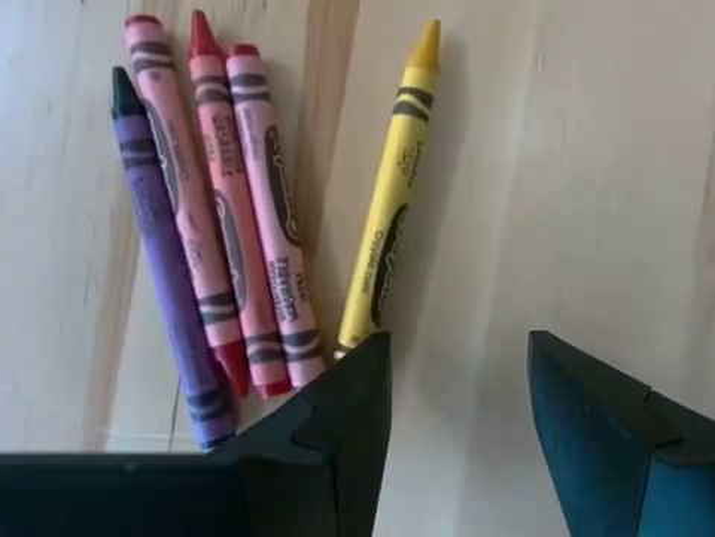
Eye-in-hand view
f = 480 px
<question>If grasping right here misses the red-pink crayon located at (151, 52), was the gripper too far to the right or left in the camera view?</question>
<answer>right</answer>
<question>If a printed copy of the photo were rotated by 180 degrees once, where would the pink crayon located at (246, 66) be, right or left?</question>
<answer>right</answer>
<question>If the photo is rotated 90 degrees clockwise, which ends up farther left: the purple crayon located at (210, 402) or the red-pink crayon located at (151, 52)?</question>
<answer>the purple crayon</answer>
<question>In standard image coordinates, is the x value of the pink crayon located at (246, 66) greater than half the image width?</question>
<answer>no</answer>
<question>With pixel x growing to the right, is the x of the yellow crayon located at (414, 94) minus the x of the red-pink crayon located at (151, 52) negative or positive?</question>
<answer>positive</answer>
